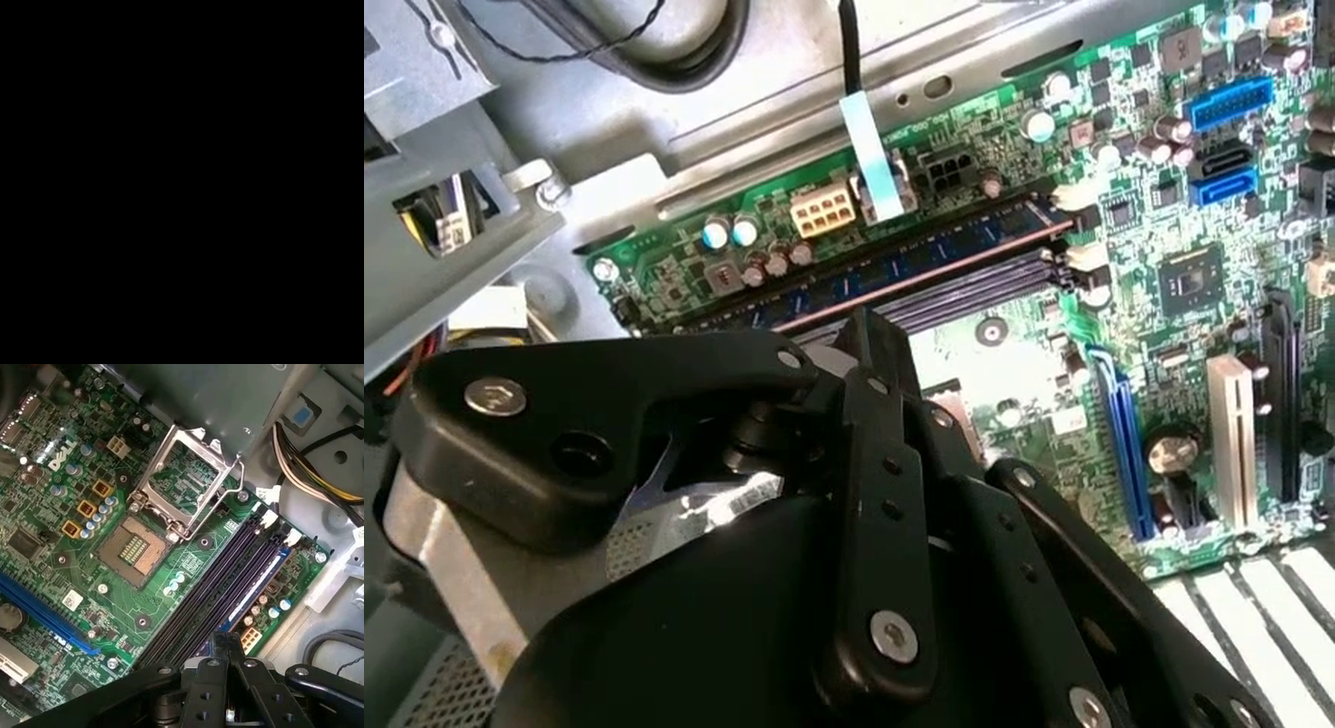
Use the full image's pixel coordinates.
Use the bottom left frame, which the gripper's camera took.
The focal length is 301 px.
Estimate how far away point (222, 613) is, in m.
0.216
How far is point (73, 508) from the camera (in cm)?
22.0
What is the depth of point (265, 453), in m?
0.227
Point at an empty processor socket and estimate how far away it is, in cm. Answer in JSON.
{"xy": [132, 546], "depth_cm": 22.0}
